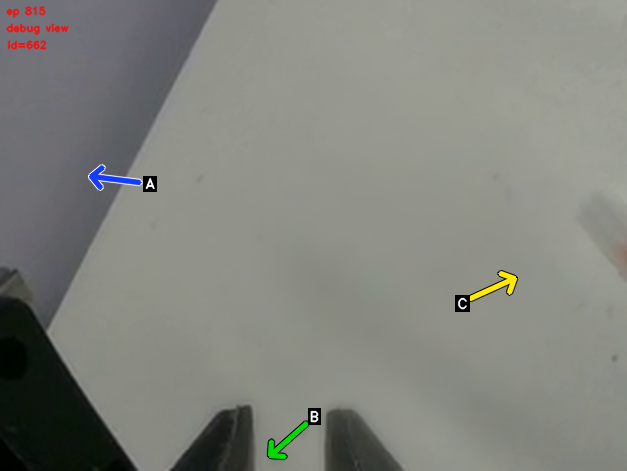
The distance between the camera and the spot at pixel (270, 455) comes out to forty-seven centimetres.
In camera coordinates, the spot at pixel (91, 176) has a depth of sixty-seven centimetres.
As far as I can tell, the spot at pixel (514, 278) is thirty-nine centimetres from the camera.
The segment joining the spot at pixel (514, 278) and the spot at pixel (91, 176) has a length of thirty-eight centimetres.
